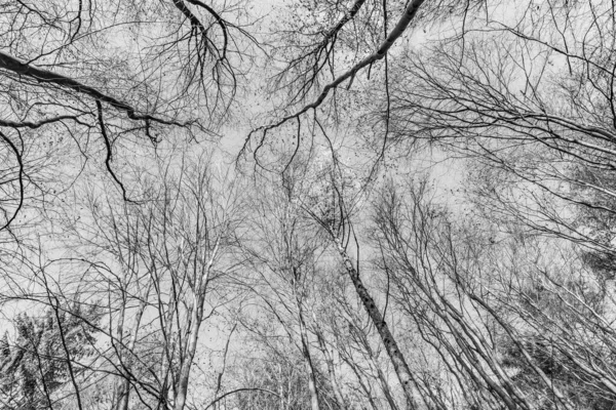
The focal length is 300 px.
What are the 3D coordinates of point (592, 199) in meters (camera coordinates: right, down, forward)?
(6.59, -0.13, 6.84)

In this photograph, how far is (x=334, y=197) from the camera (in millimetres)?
5707

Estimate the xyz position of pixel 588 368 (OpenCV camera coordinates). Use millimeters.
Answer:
(4248, 2478, 4477)

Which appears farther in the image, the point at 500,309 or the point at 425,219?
the point at 500,309

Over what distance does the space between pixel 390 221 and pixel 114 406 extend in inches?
185

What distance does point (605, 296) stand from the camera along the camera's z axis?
7285 millimetres

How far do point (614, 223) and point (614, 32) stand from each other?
649 centimetres

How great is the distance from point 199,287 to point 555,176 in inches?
207

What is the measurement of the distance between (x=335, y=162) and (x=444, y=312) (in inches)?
95.3

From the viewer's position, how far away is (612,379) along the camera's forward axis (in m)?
4.26

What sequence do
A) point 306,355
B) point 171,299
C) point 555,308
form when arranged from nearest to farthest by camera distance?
1. point 171,299
2. point 306,355
3. point 555,308

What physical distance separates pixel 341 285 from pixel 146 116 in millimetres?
5888

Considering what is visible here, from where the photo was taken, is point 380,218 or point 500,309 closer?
point 380,218

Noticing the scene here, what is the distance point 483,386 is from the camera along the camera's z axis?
283 cm

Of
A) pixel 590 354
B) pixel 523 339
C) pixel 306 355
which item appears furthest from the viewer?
pixel 523 339

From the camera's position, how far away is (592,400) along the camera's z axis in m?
8.96

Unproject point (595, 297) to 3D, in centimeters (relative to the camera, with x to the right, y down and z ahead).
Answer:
(735, 237, 755)

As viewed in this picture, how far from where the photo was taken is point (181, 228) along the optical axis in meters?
3.26

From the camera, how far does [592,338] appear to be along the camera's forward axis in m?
6.14

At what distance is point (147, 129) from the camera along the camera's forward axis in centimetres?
365

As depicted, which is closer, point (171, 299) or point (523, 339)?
point (171, 299)

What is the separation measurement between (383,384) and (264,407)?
6.90 meters

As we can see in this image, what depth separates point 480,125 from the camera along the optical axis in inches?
151
